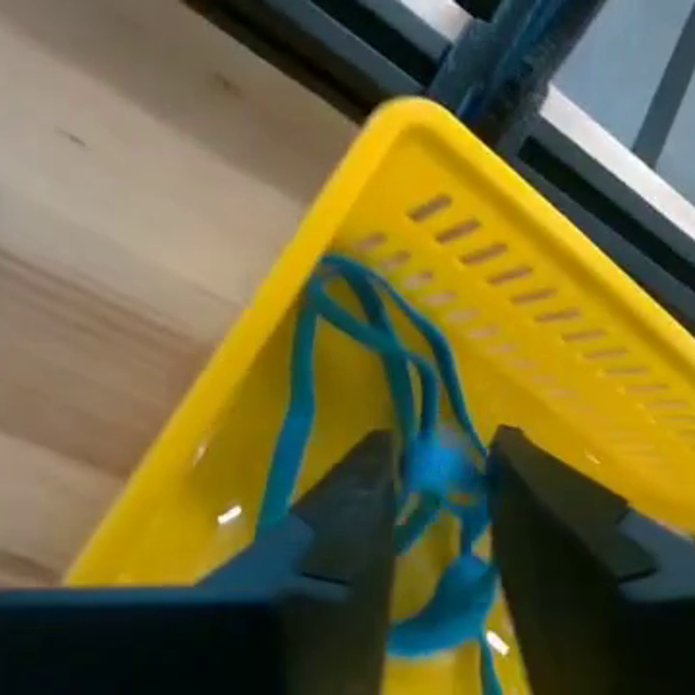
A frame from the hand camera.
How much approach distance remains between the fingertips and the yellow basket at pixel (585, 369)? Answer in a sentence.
In the gripper's forward direction, the gap from the tips to the yellow basket at pixel (585, 369) measures 0.037 m.
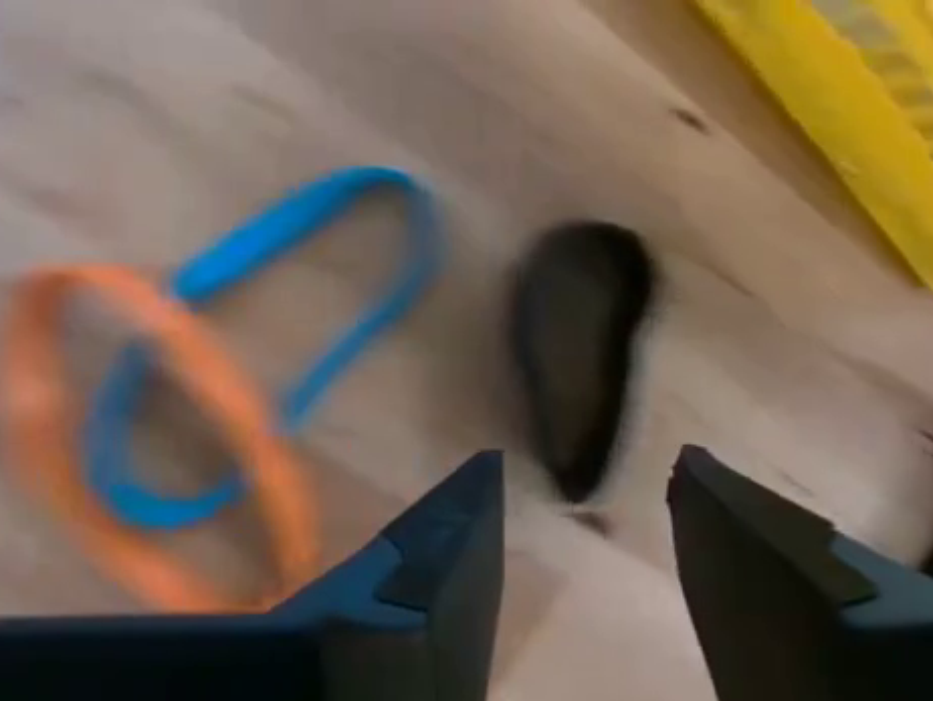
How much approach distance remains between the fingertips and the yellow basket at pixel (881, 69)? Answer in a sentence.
In the gripper's forward direction, the gap from the tips to the yellow basket at pixel (881, 69) measures 0.020 m.
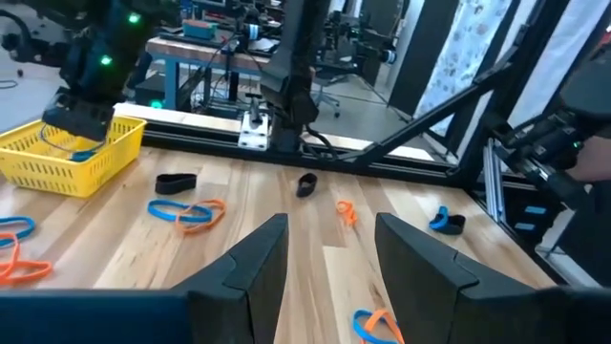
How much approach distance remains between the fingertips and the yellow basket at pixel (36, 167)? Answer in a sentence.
In the gripper's forward direction, the gap from the tips to the yellow basket at pixel (36, 167) measures 0.229 m.
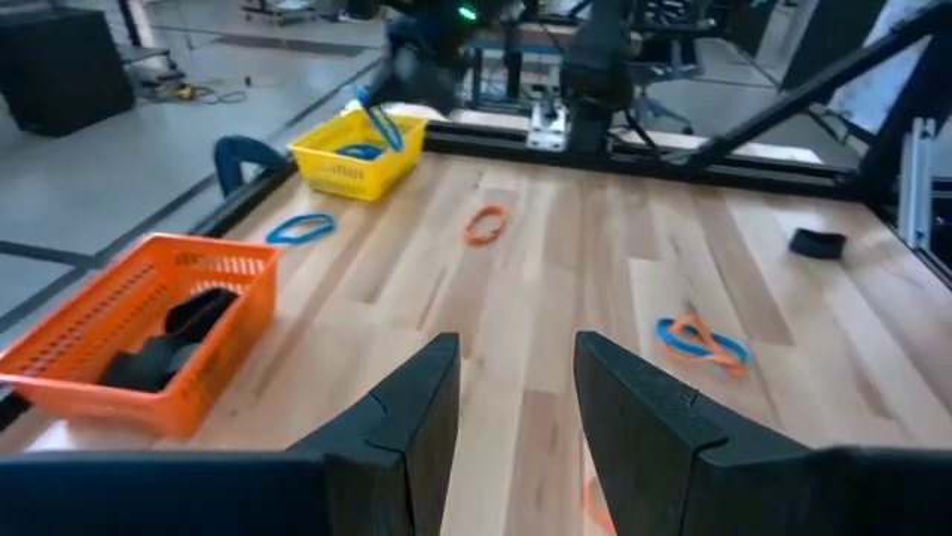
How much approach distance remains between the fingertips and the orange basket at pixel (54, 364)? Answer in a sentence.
In the gripper's forward direction, the gap from the tips to the orange basket at pixel (54, 364) measures 0.167 m.
